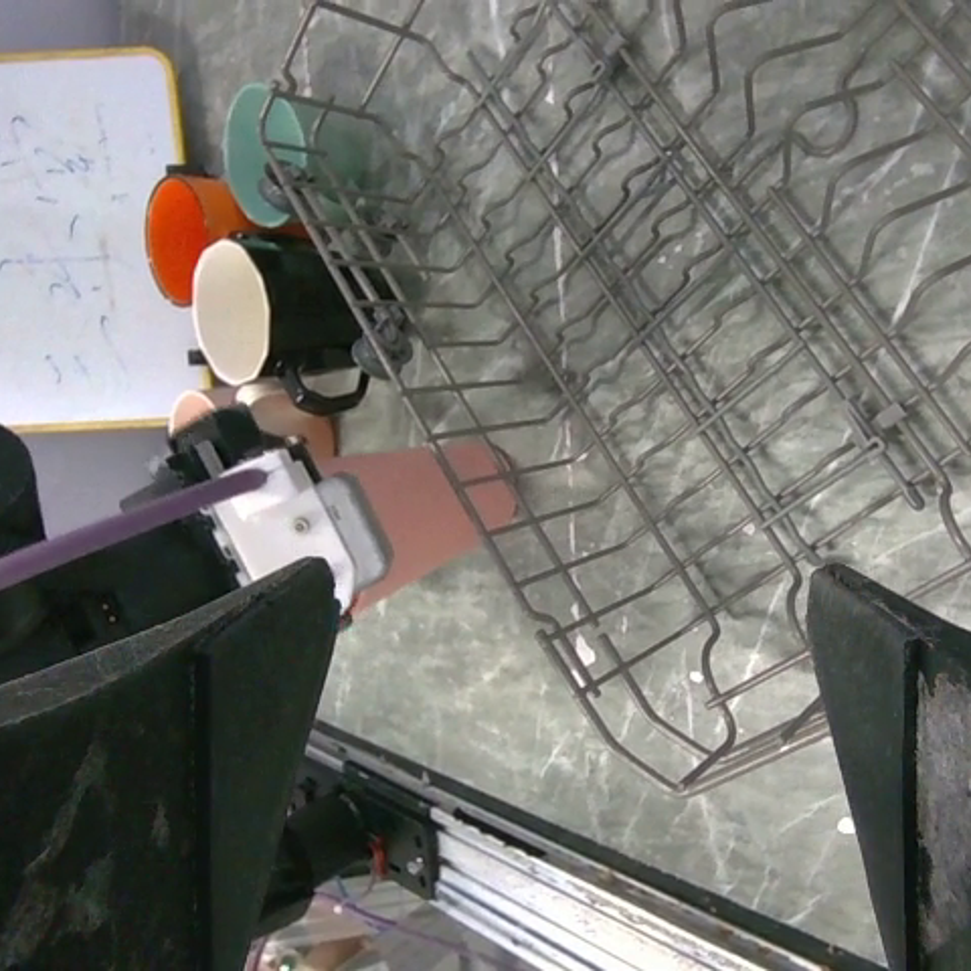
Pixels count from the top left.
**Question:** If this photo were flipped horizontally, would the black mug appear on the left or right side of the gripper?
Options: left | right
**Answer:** right

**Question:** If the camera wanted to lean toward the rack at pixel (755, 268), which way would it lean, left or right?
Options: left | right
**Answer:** right

